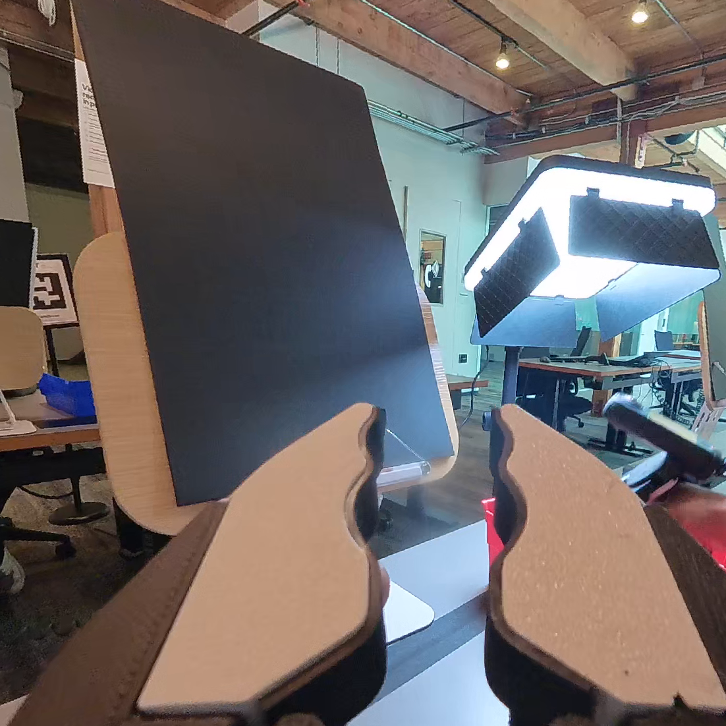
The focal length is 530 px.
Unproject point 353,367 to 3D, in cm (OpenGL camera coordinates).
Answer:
(-0.6, -1.1, -52.7)

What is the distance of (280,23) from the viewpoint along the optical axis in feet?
16.468

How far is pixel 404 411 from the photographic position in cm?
54.3

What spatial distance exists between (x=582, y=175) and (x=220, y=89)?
0.350m

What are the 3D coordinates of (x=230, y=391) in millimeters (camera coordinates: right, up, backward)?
(-104, -29, -451)

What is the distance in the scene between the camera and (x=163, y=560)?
8.3 cm

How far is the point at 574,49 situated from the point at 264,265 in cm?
497.1

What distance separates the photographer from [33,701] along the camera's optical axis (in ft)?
0.205

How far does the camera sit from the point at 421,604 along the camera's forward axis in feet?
1.769

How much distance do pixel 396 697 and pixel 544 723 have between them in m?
0.408

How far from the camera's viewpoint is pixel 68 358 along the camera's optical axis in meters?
4.356

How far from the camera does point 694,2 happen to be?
4.154m

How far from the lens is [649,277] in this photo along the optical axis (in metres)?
0.664

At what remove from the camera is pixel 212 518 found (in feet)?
0.298

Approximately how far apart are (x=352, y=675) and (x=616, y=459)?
171.28 inches

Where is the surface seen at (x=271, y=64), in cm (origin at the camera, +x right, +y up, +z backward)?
(-8.4, 28.8, -60.7)

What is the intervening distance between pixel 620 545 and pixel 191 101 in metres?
0.551
